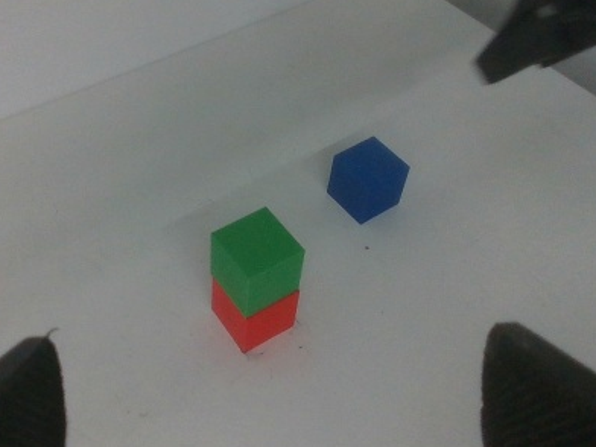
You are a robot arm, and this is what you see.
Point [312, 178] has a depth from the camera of 671 millimeters.
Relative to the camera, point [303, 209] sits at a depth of 646 millimeters.
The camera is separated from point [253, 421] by 513 millimeters.
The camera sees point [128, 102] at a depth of 731 millimeters.
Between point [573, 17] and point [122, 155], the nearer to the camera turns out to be point [573, 17].
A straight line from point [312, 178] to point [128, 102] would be 223 millimeters long.
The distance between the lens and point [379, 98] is 751 millimeters.
